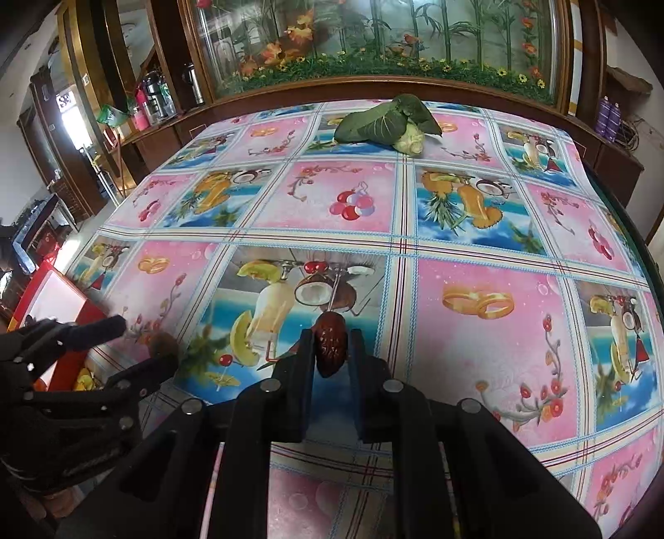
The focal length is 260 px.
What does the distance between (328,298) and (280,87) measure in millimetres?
1179

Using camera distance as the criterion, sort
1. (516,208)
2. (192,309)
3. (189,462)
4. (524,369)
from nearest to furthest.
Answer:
(189,462) < (524,369) < (192,309) < (516,208)

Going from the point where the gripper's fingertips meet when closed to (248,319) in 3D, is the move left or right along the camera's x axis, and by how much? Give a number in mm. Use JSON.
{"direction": "left", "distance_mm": 54}

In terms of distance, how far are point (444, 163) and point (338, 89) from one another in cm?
92.4

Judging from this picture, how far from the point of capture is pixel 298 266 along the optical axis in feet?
0.604

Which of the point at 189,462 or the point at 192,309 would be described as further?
the point at 192,309

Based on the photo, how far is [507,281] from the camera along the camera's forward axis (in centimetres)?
15.0

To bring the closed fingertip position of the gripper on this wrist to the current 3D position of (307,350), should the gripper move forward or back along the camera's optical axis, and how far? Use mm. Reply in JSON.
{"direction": "back", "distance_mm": 36}

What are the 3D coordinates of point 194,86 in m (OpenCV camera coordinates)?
(-0.785, -1.090, 1.028)

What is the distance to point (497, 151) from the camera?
273 mm

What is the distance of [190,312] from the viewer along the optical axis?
0.561 ft

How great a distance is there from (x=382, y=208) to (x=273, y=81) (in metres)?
1.179

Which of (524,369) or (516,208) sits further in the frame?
(516,208)

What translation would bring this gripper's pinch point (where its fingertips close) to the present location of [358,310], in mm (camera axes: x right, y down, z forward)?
(17, -14, 26)

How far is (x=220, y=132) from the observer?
1.422 feet

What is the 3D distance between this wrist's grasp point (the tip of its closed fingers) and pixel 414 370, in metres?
0.048

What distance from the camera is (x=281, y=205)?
0.237 m

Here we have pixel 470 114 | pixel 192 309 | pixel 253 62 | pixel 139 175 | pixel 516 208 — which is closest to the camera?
pixel 192 309

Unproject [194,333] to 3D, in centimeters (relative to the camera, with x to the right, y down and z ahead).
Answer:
(-9.5, 4.3, 15.9)

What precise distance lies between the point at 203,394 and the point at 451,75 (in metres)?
1.264

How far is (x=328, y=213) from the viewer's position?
0.719 ft

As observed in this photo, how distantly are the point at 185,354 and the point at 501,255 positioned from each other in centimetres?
24.3

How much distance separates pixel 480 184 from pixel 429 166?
0.062m

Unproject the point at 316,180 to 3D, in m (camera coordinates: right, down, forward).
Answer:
(-0.013, -0.098, 0.259)

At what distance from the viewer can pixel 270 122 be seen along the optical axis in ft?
1.287

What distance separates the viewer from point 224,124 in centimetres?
45.3
